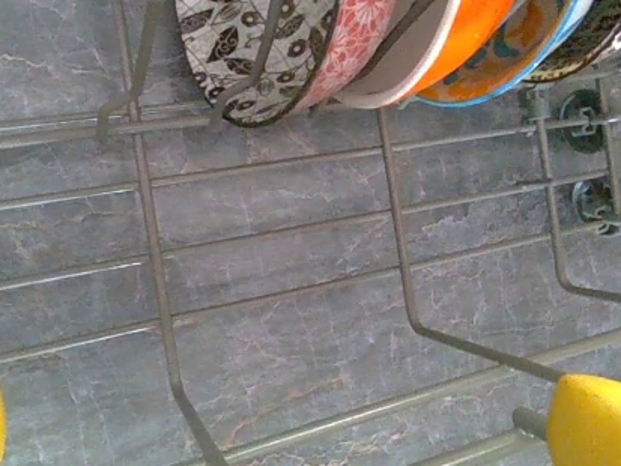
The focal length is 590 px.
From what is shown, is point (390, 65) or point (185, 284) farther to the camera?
point (185, 284)

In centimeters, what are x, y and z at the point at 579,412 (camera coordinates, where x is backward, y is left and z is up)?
(-9.0, -3.9, -2.6)

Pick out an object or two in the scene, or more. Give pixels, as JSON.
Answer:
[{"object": "grey wire dish rack", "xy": [160, 278]}]

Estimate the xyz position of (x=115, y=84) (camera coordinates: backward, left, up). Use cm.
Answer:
(-25.2, 8.7, 6.6)

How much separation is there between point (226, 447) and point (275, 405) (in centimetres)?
2.9

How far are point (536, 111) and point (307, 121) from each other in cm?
12.1

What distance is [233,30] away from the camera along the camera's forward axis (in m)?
0.247

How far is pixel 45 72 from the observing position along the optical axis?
0.240 meters

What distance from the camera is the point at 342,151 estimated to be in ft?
0.965

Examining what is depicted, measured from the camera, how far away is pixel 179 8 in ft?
0.793

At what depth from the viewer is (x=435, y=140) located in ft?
1.019

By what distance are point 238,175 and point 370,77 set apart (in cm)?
8.7

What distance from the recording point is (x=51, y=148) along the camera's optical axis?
24.3cm

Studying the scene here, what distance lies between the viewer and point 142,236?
0.258 m

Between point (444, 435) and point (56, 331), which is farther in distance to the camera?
point (444, 435)

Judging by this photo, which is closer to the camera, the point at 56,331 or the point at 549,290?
the point at 56,331

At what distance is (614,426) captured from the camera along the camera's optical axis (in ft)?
0.270

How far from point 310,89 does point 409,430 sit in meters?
0.203
